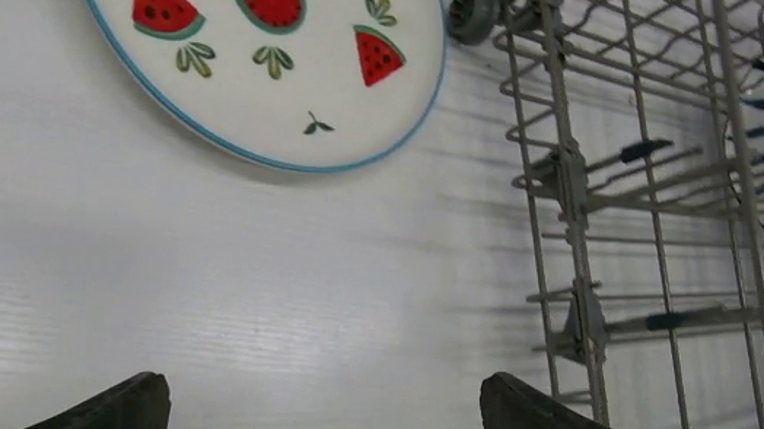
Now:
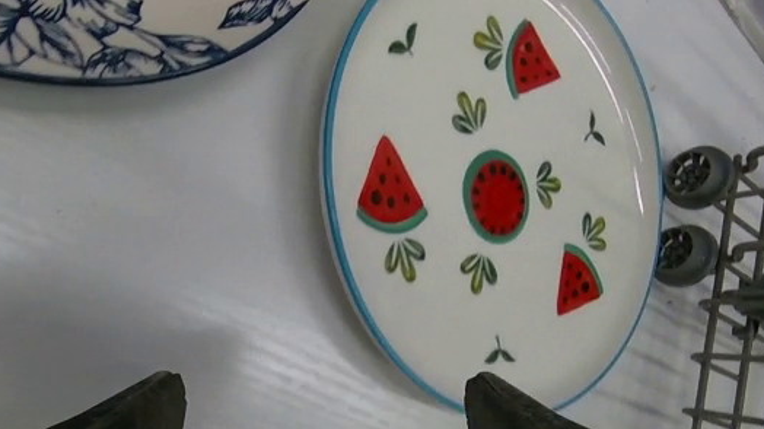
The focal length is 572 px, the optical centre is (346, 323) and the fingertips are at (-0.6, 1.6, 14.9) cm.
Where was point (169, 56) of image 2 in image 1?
out of view
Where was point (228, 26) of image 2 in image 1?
out of view
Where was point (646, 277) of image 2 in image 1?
[440, 39]
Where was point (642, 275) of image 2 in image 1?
[436, 38]
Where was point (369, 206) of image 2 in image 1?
[145, 20]
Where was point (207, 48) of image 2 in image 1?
out of view
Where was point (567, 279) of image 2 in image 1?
[367, 55]
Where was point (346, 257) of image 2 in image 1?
[135, 65]
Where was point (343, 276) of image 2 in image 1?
[139, 81]
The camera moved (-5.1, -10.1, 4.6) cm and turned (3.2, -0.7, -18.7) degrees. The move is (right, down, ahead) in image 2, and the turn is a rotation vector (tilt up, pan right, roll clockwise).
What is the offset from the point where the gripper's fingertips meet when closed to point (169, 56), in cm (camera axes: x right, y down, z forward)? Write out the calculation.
Same point in image 1: out of view, so can't triangulate
Depth by eye ≈ 16.8 cm
Right of the camera = (x - centre x) * depth / focal length = (169 - 346) * 16.8 / 572 = -5.2 cm
Down from the camera = (y - centre y) * depth / focal length = (56 - 323) * 16.8 / 572 = -7.8 cm
From the fingertips = (right, down, depth) - fingertips = (-5.2, -7.8, 16.8) - (-0.6, 1.6, 14.9) = (-4.6, -9.4, 1.9) cm
Between the fingers? no
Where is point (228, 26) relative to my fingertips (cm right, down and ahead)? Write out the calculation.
Same point in image 1: out of view, so can't triangulate
Depth by eye ≈ 17.8 cm
Right of the camera = (x - centre x) * depth / focal length = (228 - 346) * 17.8 / 572 = -3.7 cm
Down from the camera = (y - centre y) * depth / focal length = (26 - 323) * 17.8 / 572 = -9.2 cm
From the fingertips = (right, down, depth) - fingertips = (-3.7, -9.2, 17.8) - (-0.6, 1.6, 14.9) = (-3.1, -10.8, 2.9) cm
Between the fingers? no
